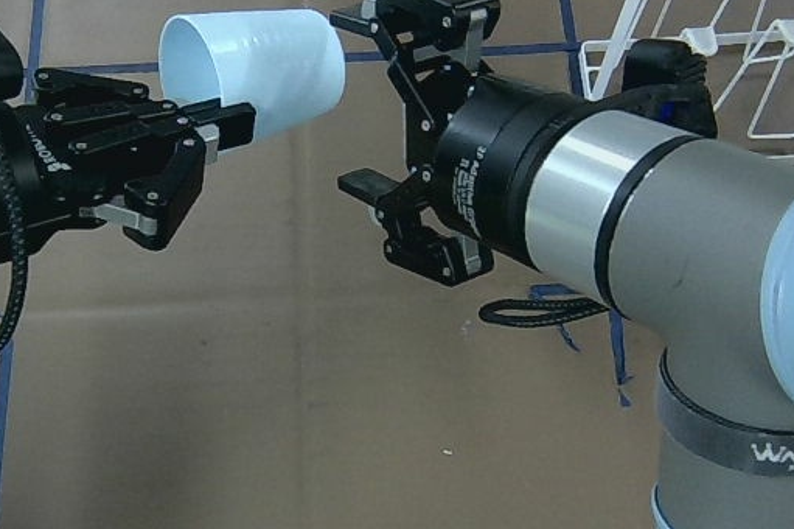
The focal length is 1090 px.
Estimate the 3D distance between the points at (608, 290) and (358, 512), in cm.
42.9
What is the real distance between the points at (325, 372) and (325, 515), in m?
0.115
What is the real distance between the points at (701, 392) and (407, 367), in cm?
46.7
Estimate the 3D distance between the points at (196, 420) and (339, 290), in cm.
15.8
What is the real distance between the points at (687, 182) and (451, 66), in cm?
14.3
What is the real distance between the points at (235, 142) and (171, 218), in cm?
7.2
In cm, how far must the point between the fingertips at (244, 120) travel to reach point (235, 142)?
1.8
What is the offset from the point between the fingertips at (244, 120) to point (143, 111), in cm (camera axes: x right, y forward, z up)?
-4.9, -2.8, 0.0
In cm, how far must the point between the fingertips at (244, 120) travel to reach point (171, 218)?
9.0
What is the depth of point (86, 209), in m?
0.490
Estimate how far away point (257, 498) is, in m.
0.821
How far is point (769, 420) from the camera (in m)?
0.378
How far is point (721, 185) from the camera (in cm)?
37.6
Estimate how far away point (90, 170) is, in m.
0.495
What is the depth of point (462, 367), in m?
0.853
